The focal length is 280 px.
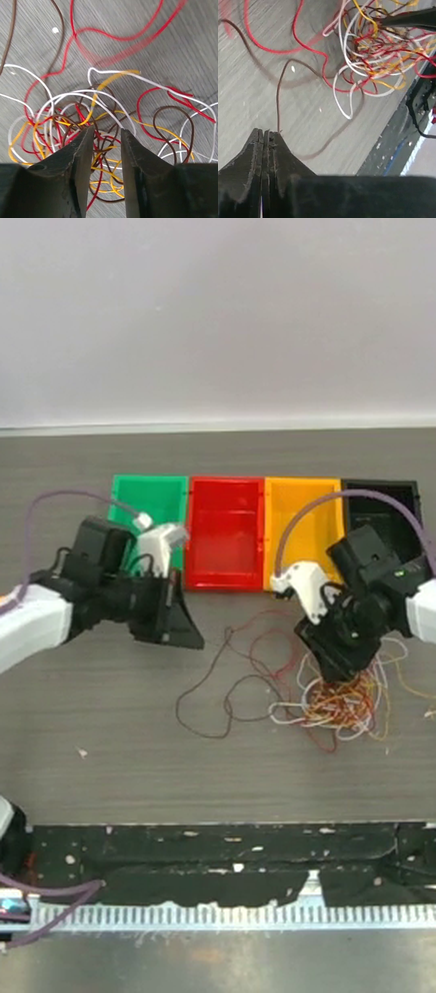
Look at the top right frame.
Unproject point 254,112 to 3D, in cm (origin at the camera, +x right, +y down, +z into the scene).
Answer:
(-6.3, 0.3, 23.0)

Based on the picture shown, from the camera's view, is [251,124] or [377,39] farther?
[377,39]

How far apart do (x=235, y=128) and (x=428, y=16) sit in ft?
0.565

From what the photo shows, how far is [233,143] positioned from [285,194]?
194mm

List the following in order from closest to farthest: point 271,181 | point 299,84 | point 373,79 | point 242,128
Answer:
1. point 271,181
2. point 242,128
3. point 299,84
4. point 373,79

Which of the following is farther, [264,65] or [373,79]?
[373,79]

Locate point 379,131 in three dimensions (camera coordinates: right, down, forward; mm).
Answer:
(72, 31, 414)

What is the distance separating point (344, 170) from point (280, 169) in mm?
279

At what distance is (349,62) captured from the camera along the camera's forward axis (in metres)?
0.316

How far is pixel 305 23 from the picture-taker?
25.9 centimetres

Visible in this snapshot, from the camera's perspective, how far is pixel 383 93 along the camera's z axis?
399 millimetres

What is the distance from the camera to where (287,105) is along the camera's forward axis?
0.852 ft

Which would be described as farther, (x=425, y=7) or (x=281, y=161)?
(x=425, y=7)

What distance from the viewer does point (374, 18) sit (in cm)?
32.7

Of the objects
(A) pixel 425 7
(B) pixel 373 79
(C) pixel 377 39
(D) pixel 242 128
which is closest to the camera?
(D) pixel 242 128

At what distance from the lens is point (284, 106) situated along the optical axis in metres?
0.257

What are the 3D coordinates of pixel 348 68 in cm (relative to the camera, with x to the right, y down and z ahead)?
(2.3, -4.7, 32.6)

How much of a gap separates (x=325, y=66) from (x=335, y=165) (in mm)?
123

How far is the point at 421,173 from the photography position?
57.0cm

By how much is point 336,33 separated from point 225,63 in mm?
139

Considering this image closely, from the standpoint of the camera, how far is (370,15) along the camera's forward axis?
0.333m

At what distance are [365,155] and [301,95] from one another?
0.162m

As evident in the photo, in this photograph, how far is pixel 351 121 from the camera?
353mm
